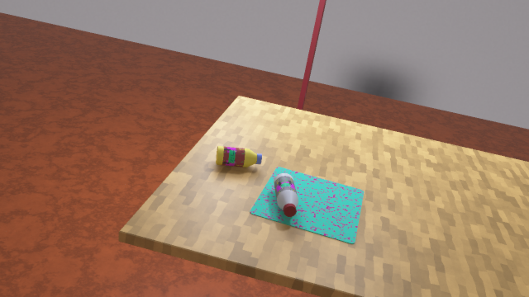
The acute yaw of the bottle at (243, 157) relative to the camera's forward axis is 78 degrees.
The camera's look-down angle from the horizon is 25 degrees.
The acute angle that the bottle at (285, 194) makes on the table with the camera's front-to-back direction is 9 degrees.
